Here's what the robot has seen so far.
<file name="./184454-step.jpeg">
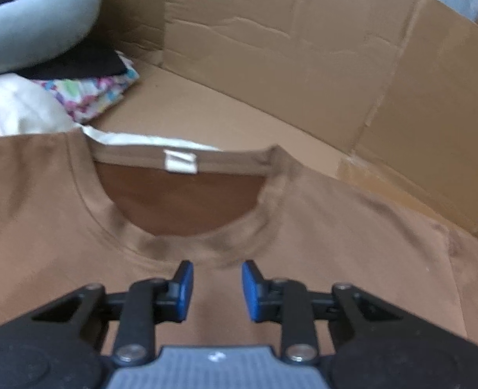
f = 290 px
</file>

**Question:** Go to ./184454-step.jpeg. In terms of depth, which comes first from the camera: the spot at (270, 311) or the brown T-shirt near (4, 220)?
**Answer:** the spot at (270, 311)

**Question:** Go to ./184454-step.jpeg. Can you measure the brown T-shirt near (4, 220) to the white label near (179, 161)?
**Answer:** 160mm

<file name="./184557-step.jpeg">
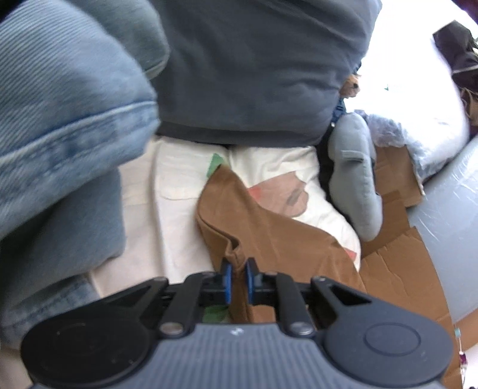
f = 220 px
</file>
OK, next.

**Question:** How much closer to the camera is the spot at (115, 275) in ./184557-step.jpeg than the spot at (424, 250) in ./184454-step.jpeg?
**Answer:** 101mm

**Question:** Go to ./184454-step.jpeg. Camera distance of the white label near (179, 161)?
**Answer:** 242mm

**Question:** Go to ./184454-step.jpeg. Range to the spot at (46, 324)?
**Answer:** 58mm

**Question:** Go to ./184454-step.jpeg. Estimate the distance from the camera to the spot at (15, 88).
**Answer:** 209mm

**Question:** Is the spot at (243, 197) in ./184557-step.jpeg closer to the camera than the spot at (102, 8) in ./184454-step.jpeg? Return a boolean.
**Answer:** true

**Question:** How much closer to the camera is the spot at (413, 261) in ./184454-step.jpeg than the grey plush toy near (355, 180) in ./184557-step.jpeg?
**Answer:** 120mm

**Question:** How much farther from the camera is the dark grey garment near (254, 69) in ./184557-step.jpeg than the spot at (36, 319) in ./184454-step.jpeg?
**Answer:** 176mm

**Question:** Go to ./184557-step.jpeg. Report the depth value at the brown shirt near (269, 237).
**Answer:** 257mm

